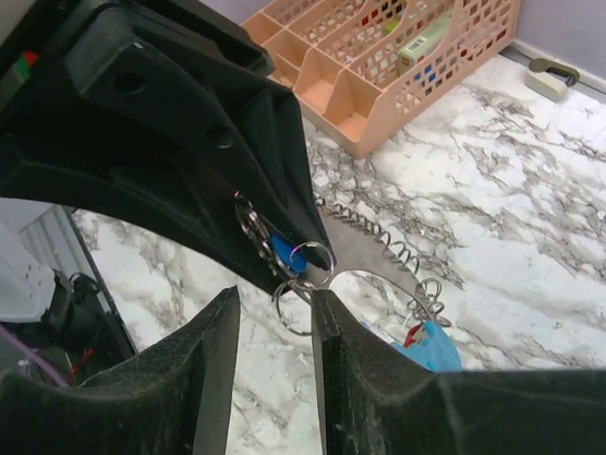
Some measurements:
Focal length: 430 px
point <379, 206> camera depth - 60 cm
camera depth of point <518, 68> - 66 cm
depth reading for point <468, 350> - 47 cm
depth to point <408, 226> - 57 cm
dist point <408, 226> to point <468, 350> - 17 cm
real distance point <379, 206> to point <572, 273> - 24 cm
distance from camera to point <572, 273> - 49 cm
